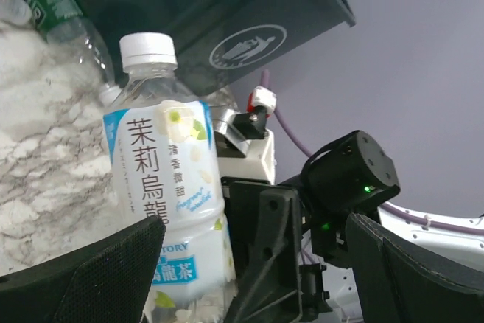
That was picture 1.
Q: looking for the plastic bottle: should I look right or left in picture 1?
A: left
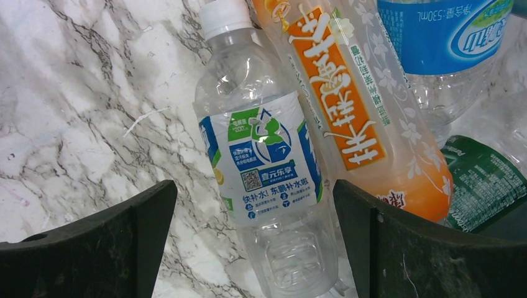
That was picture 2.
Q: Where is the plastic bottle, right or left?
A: right
